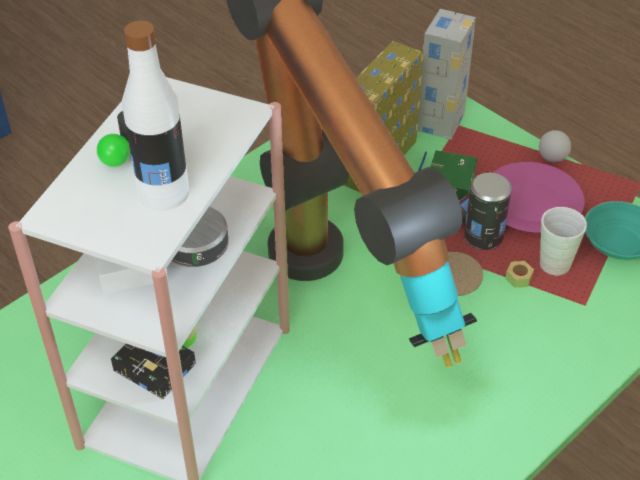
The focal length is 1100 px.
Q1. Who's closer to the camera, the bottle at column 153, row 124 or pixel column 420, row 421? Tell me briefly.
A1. That would be the bottle at column 153, row 124.

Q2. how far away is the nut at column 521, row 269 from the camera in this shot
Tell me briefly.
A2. I'd say 5.9 ft.

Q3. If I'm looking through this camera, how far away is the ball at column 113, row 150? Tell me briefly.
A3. Somewhere near 4.2 ft.

